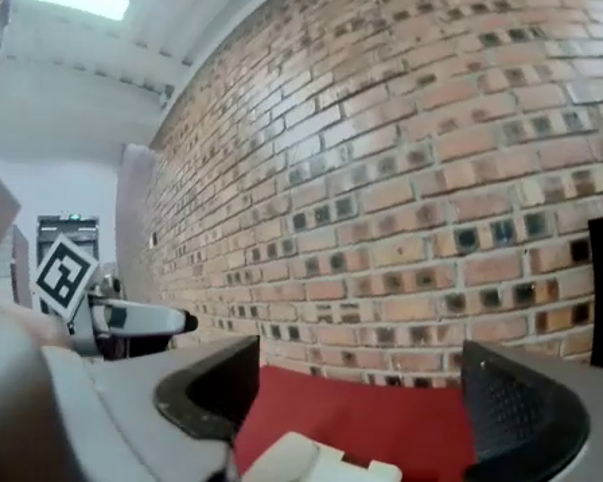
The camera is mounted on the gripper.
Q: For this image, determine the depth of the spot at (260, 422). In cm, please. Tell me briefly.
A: Close to 37.1 cm.
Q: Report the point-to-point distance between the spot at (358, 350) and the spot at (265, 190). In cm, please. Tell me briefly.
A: Around 52.0 cm.
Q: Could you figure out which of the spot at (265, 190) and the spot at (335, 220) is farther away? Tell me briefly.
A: The spot at (265, 190) is the farther one.
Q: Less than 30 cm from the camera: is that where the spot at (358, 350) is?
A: No.
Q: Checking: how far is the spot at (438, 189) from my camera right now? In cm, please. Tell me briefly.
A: The camera is 32.0 cm from the spot at (438, 189).
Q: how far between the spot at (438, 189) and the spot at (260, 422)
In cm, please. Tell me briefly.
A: Somewhere around 62.0 cm.
